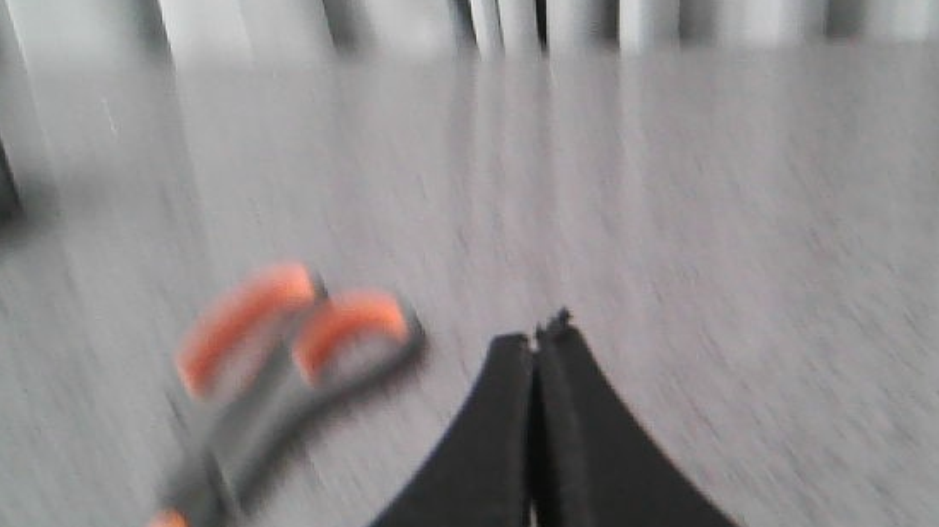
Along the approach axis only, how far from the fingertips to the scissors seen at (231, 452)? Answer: 9.9 centimetres
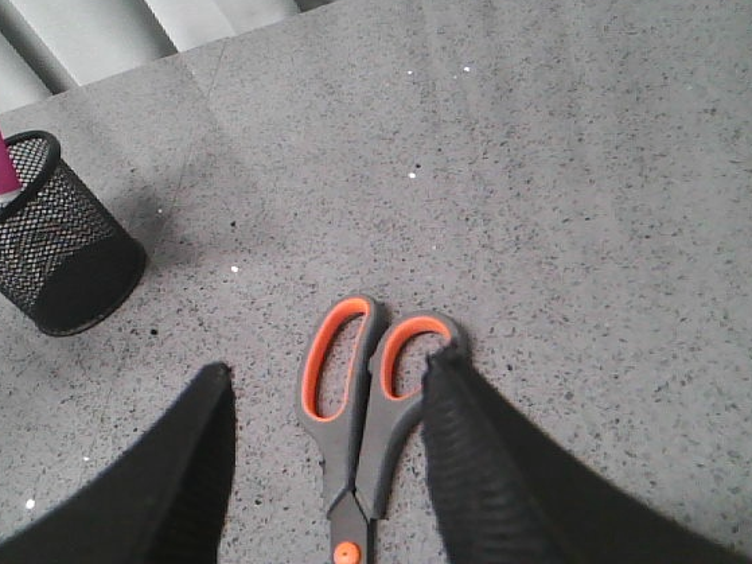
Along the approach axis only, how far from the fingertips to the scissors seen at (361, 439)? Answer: 13.3 centimetres
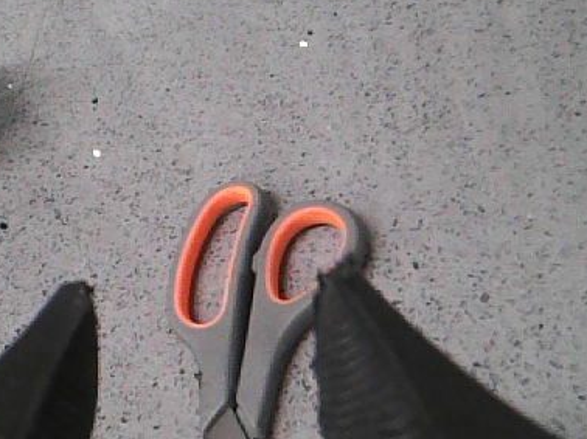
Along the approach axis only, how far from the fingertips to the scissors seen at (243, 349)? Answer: 13.4 centimetres
